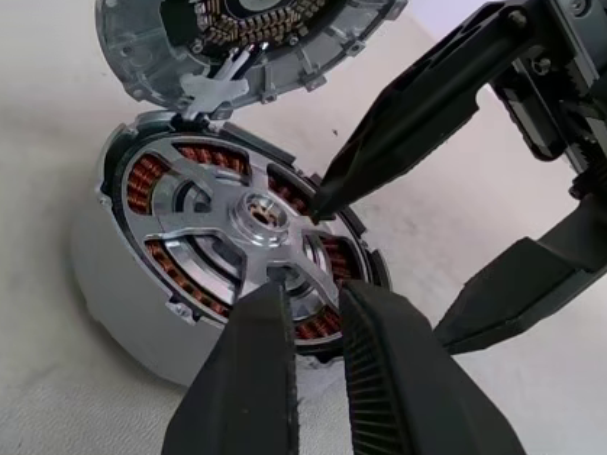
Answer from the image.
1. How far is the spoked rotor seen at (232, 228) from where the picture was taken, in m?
0.164 metres
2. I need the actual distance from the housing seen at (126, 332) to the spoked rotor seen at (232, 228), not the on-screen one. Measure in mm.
43 millimetres
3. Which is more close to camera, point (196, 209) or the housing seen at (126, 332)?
the housing seen at (126, 332)
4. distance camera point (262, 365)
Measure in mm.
71 millimetres
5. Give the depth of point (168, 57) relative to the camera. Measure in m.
0.163 metres
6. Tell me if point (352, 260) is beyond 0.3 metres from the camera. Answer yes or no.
no
